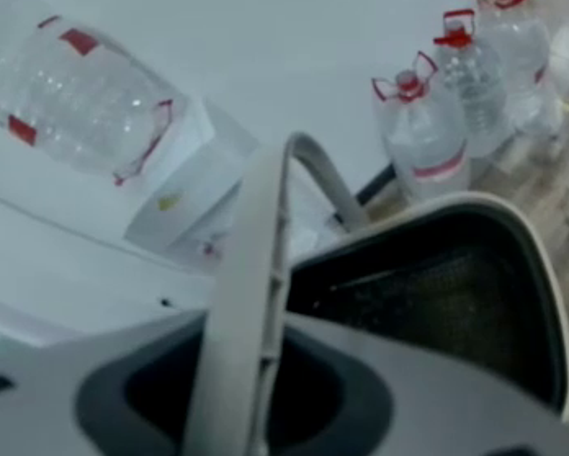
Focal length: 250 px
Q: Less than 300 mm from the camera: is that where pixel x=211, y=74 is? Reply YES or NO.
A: NO
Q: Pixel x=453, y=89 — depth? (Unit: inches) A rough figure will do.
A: 24 in
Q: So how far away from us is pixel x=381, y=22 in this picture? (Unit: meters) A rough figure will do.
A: 0.57 m
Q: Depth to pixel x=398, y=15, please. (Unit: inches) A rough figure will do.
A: 22 in
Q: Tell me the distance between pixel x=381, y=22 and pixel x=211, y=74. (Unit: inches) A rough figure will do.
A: 21 in
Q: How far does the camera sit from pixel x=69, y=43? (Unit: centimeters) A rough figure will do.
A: 23 cm
